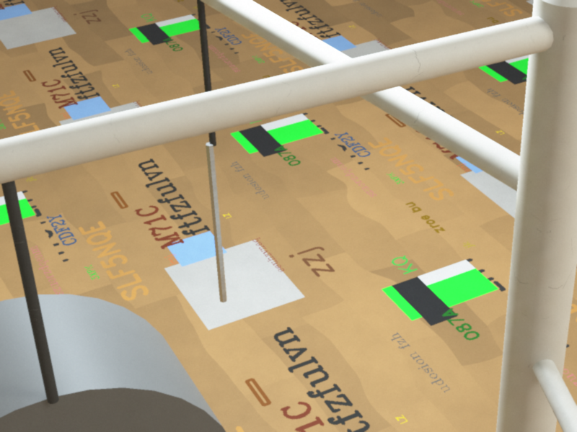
(1) Tell me the distance from the viewpoint to pixel (x=120, y=379).
Solution: 311 millimetres.
(2) Tell me the distance from the viewpoint to pixel (x=576, y=418).
Solution: 344 millimetres.
(3) Tell me the distance from the viewpoint to pixel (x=316, y=65).
Solution: 393 millimetres.
(4) Tell me the distance from the viewpoint to pixel (x=557, y=341).
Solution: 365 millimetres.
